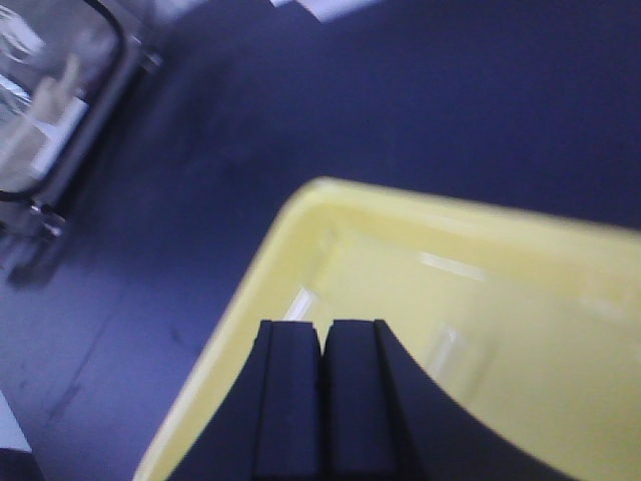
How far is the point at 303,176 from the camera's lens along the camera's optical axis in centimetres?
42.8

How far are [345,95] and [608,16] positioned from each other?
216 millimetres

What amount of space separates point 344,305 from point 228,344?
0.284 feet

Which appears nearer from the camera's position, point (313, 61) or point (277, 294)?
point (277, 294)

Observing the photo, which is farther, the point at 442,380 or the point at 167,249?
the point at 167,249

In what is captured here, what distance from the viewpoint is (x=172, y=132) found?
720 mm

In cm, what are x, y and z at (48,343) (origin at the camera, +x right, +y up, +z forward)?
(-35.1, -15.2, 64.7)

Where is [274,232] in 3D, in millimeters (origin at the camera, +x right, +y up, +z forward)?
(-32, -5, 360)

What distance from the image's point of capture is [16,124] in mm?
853

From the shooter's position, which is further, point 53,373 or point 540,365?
point 53,373

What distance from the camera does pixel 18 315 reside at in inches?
31.37

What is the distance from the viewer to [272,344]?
107mm

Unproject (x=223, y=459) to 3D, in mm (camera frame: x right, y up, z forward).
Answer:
(-14, -34, 73)

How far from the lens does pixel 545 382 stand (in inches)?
8.65

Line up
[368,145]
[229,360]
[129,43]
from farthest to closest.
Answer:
[129,43] > [368,145] > [229,360]

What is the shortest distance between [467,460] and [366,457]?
0.065ft

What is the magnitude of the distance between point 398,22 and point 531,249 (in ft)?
0.93

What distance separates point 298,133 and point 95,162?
23.98 inches

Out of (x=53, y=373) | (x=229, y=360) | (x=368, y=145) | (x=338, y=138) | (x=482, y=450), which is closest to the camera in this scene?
(x=482, y=450)

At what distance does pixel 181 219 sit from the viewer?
0.56 metres

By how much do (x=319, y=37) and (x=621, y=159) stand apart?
1.219ft

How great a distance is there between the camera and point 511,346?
0.778ft

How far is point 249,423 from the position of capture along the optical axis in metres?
0.08
